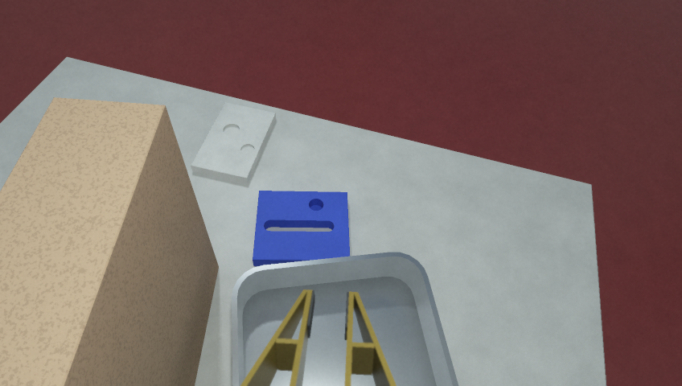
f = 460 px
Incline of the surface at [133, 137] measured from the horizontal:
0°
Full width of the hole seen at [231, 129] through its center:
2 cm
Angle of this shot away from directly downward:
36°
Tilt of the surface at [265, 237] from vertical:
90°
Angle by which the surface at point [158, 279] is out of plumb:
0°
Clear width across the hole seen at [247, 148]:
2 cm
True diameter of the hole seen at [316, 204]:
2 cm
